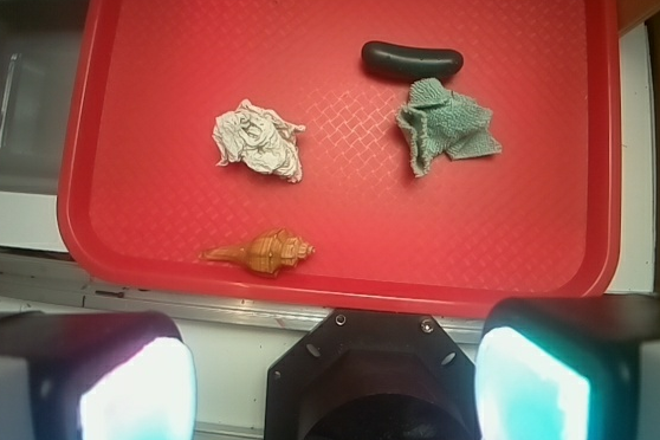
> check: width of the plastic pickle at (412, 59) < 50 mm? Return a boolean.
True
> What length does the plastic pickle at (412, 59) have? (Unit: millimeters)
Approx. 73 mm.
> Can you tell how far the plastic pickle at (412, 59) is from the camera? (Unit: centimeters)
Approx. 28.2 cm.
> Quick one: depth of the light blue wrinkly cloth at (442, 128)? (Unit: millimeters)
Approx. 271 mm.
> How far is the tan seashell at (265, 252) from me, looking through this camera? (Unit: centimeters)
Approx. 26.9 cm.
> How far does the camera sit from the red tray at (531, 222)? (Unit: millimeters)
Approx. 286 mm.
